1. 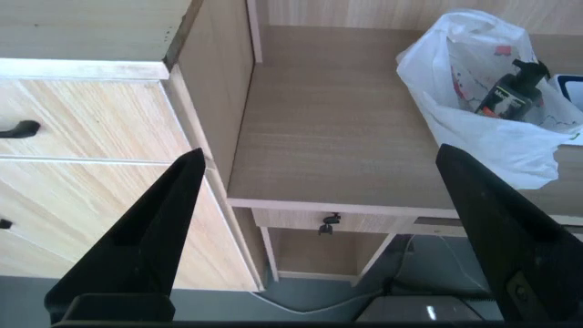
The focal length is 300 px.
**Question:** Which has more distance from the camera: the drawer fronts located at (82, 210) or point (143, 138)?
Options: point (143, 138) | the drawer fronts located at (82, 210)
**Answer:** the drawer fronts located at (82, 210)

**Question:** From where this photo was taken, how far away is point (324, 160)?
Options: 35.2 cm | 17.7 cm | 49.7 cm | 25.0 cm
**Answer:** 49.7 cm

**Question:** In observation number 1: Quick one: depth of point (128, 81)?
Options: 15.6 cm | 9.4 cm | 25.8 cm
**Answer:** 25.8 cm

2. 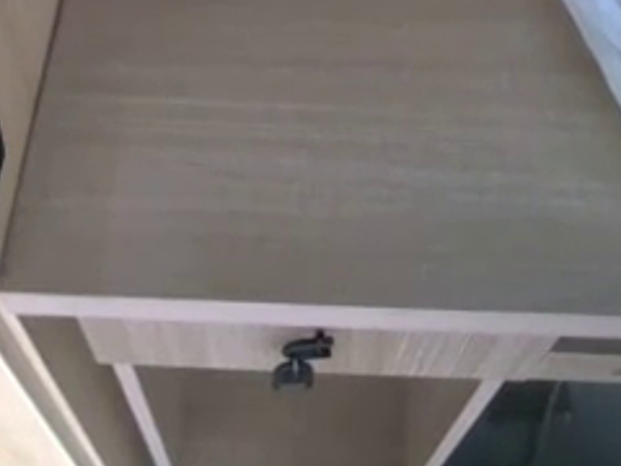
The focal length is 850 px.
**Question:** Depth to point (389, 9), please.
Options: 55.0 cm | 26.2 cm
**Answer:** 55.0 cm

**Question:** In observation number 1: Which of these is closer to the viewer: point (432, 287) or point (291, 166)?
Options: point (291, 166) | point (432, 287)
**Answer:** point (291, 166)

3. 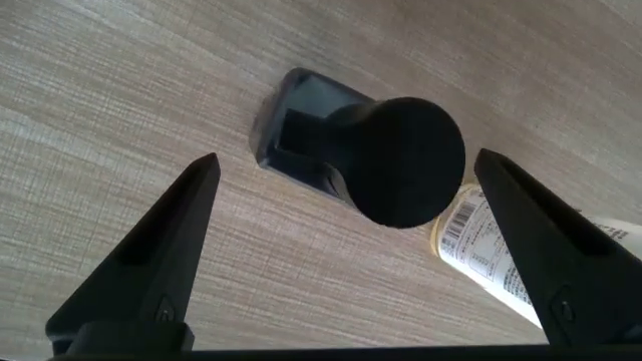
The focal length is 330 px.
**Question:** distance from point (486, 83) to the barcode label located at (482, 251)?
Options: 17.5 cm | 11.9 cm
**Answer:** 11.9 cm

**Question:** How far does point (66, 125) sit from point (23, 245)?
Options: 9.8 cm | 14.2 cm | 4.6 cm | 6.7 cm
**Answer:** 6.7 cm

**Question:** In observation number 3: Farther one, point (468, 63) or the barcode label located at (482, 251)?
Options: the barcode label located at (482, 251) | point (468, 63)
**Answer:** point (468, 63)

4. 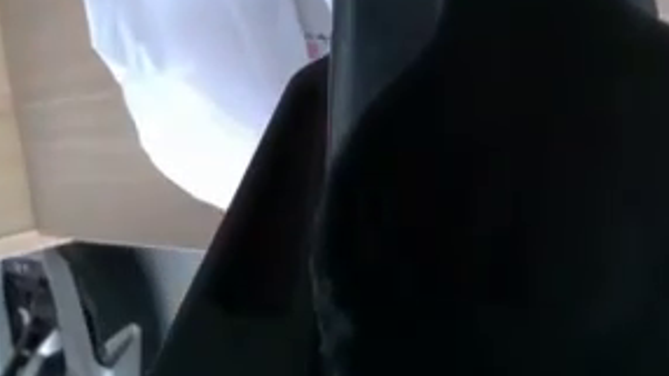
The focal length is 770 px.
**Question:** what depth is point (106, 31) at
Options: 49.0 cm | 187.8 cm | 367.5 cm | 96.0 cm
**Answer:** 49.0 cm

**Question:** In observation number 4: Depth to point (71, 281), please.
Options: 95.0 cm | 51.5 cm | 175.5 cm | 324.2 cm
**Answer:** 175.5 cm

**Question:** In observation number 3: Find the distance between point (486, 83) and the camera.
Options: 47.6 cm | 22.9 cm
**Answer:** 22.9 cm

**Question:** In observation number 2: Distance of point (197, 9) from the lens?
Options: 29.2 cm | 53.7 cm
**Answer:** 53.7 cm

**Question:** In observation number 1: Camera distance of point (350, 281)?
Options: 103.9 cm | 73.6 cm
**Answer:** 103.9 cm

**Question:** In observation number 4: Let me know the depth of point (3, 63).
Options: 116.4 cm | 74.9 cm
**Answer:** 74.9 cm

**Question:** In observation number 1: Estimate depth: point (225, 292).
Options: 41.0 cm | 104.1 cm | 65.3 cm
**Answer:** 104.1 cm

